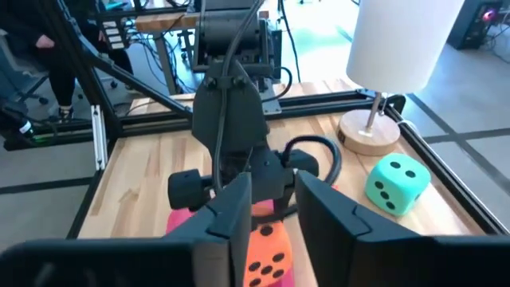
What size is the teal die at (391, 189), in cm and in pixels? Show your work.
Physical size ≈ 10.8 cm
Opposite edges: (379, 207), (413, 159)
Size in the image = √((413 − 379)² + (207 − 159)²) = 59 px
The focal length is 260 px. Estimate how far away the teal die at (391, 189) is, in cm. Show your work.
Depth = focal length × physical size ÷ size in the image = 260 × 10.8 ÷ 59 = 47.6 cm
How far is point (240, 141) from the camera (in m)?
0.218
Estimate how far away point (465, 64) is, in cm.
270.1
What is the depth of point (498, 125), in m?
1.933
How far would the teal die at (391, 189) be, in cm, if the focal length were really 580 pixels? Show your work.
Depth = focal length × physical size ÷ size in the image = 580 × 10.8 ÷ 59 = 106.2 cm
